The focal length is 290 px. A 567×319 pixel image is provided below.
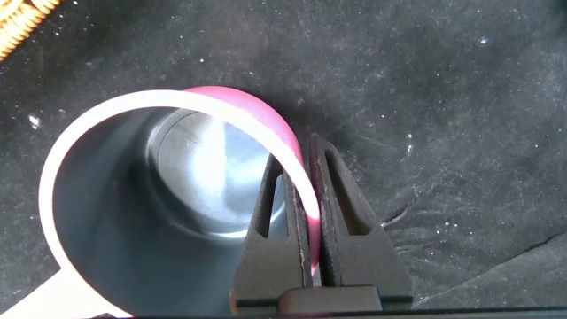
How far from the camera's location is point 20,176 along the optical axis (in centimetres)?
14.1

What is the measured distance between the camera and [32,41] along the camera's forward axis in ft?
0.403

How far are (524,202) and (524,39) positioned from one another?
0.260ft

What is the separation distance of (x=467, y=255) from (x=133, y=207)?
0.166 metres

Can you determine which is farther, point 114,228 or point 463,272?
point 463,272

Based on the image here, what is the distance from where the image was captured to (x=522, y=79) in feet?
0.414

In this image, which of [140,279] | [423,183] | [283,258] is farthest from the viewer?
[423,183]

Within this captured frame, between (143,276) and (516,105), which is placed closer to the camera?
(143,276)

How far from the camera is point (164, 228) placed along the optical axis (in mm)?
112

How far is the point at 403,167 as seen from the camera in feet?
0.455

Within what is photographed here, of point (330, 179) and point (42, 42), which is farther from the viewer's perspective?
point (42, 42)

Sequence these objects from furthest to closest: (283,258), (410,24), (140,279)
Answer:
(410,24)
(140,279)
(283,258)

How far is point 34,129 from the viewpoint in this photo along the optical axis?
13.4 cm

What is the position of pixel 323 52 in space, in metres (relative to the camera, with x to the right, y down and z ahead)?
(0.020, -0.046, 0.123)

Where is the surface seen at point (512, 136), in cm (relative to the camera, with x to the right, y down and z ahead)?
(11.1, -1.0, 13.4)

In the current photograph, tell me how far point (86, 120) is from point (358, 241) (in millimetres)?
69

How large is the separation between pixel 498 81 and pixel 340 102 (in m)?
0.071

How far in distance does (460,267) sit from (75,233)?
0.178m

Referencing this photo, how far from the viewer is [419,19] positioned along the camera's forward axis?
119mm

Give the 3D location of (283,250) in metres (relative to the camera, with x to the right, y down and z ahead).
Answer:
(0.001, 0.020, 0.063)

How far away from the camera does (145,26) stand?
12.1 centimetres

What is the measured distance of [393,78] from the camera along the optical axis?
12.7 cm

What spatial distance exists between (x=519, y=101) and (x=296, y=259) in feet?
0.442
